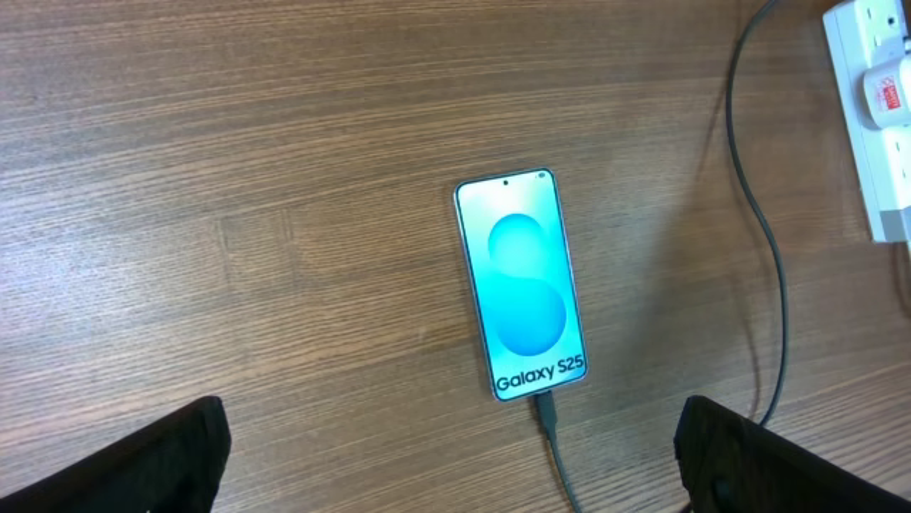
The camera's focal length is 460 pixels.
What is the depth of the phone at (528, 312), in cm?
30.6
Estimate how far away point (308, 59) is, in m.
0.275
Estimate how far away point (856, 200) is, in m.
0.396
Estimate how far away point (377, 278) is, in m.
0.288
